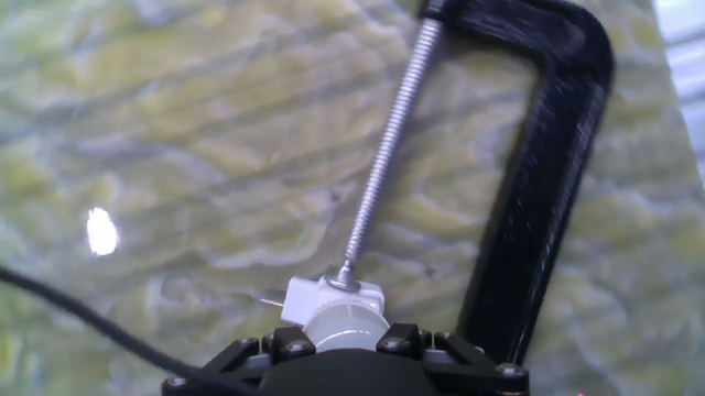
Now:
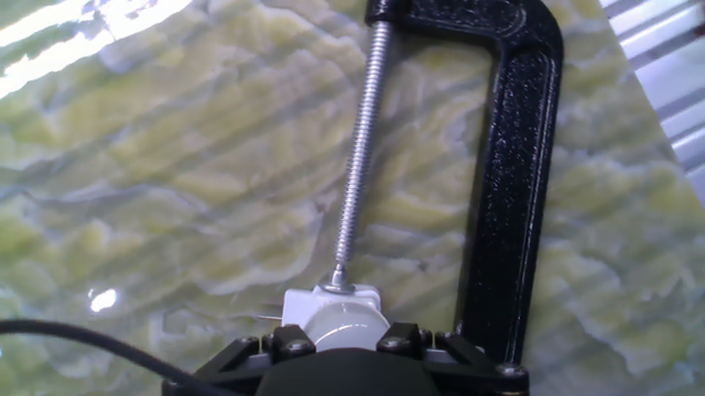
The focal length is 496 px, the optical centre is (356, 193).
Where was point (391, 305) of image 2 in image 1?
[393, 305]
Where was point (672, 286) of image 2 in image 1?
[678, 328]
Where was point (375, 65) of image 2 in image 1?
[418, 63]
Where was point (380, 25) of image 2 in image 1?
[430, 23]
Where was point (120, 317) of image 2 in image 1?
[120, 275]
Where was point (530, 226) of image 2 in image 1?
[547, 248]
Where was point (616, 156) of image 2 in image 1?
[645, 192]
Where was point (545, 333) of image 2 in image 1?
[542, 358]
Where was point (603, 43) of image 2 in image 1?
[655, 77]
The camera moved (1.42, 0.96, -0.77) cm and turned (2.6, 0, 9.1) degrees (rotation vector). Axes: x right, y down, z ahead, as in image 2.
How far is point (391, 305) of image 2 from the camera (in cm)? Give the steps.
In image 1: (393, 305)
Lens distortion: small
Corrected for the turn = (393, 305) rotated by (-2.6, 0, -9.1) degrees = (413, 321)
Disparity in x = 413 − 391 = 22 px
Pixels from centre = 413 − 356 = 57 px
Depth = (focal length × move right − pixels from centre × move ahead) / disparity = (496 × 1.42 − 57 × (-0.77)) / 22 = (704.32 − (-43.89)) / 22 = 748.21 / 22 = 34.0 cm
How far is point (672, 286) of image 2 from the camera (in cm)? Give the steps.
In image 1: (678, 328)
Lens distortion: small
Corrected for the turn = (678, 328) rotated by (-2.6, 0, -9.1) degrees = (701, 299)
Disparity in x = 701 − 672 = 29 px
Pixels from centre = 701 − 356 = 345 px
Depth = (focal length × move right − pixels from centre × move ahead) / disparity = (496 × 1.42 − 345 × (-0.77)) / 29 = (704.32 − (-265.65)) / 29 = 969.97 / 29 = 33.4 cm
